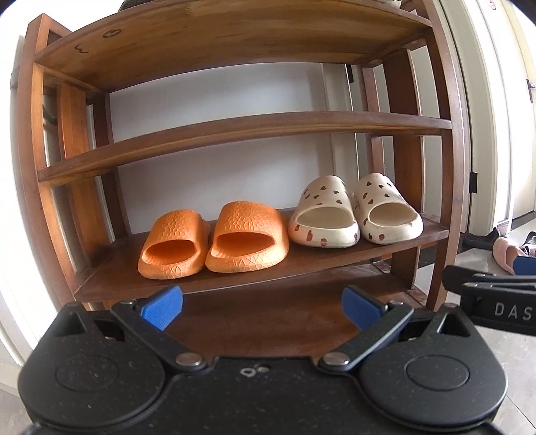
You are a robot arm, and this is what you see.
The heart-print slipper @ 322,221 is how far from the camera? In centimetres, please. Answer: 35.4 cm
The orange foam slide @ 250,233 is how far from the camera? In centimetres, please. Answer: 33.5 cm
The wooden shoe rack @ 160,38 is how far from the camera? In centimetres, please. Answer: 27.0 cm
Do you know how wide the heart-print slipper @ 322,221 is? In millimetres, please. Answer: 88 mm
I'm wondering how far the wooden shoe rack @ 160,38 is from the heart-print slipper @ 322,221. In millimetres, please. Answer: 380 mm
